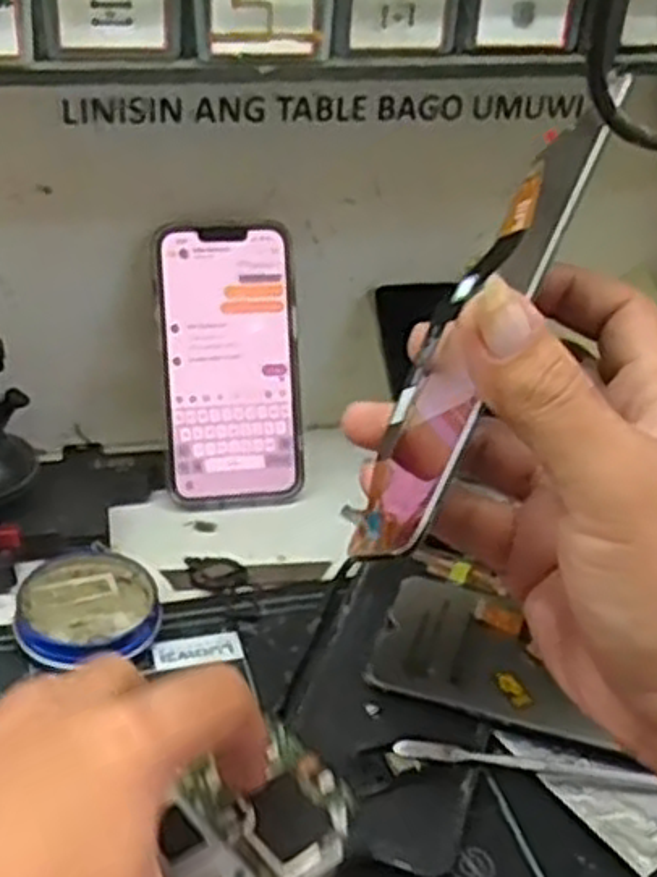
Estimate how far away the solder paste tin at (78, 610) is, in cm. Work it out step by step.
Endpoints: (14, 611), (161, 611)
Actual size ≈ 6.7 cm
Apparent size = 161 - 14 = 147 px
Focal length ≈ 1030 px
Depth = focal length * actual size / apparent size = 1030 * 6.7 / 147 = 46.9 cm
